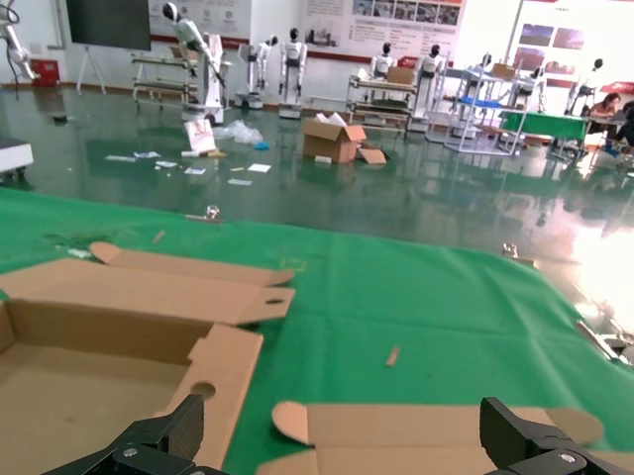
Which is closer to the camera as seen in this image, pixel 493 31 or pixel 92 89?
pixel 493 31

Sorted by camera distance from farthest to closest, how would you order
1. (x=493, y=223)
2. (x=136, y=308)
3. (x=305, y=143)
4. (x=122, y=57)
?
(x=122, y=57) > (x=305, y=143) > (x=493, y=223) > (x=136, y=308)

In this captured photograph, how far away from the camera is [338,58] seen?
5.809m

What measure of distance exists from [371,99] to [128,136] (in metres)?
3.370

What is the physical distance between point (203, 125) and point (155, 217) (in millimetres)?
3517

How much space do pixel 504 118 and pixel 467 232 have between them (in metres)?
2.514

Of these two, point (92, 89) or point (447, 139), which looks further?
point (92, 89)

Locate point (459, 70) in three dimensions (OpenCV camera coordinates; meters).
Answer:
(1.918, -2.324, 5.281)

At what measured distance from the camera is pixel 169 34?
5.741 metres

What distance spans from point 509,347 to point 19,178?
11.176ft

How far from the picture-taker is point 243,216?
2.744m

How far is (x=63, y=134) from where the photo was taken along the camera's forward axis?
13.137ft

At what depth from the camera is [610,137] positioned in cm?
510.7

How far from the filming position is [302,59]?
5572 millimetres

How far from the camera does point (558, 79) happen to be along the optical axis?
17.187 feet

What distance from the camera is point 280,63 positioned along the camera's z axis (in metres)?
5.862

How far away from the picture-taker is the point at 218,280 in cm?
55.1

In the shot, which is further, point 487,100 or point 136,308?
point 487,100

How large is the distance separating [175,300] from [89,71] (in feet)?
22.343

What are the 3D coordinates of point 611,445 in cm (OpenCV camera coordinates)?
(28.0, 19.7, 36.7)

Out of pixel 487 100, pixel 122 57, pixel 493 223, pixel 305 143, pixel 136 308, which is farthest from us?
pixel 122 57

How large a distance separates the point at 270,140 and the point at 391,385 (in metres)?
4.565

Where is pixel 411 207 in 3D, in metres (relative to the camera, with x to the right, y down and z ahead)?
(0.772, -0.274, 3.247)
